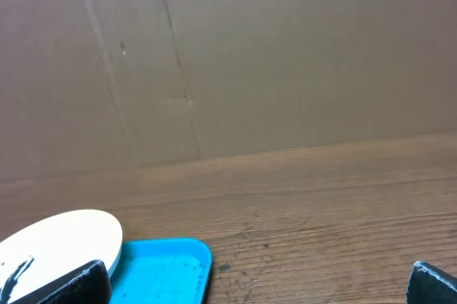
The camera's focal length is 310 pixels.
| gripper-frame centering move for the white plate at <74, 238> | Left 9.7 inches; down 7.6 inches. |
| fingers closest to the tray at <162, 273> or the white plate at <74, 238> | The tray. |
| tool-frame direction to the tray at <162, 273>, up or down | Down. |
